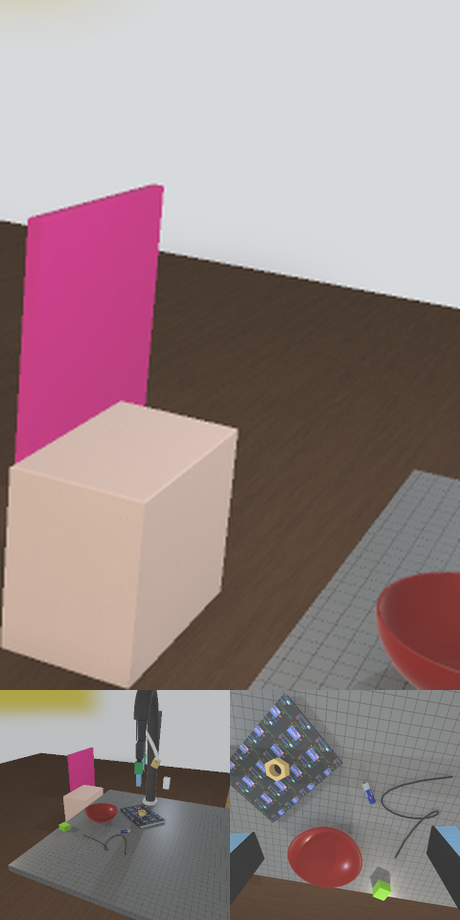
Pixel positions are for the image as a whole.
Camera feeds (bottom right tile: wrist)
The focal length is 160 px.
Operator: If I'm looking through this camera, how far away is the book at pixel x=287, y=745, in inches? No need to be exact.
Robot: Roughly 12 inches.
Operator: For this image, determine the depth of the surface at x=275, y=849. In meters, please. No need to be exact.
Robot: Its depth is about 0.45 meters.
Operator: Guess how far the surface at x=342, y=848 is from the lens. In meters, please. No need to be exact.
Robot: Its depth is about 0.41 meters.
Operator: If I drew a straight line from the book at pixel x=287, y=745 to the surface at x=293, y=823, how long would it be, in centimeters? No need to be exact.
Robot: Around 19 centimeters.
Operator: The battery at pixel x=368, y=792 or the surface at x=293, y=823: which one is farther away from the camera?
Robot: The surface at x=293, y=823 is the more distant one.
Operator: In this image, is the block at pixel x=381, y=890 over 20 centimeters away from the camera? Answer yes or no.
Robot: Yes.
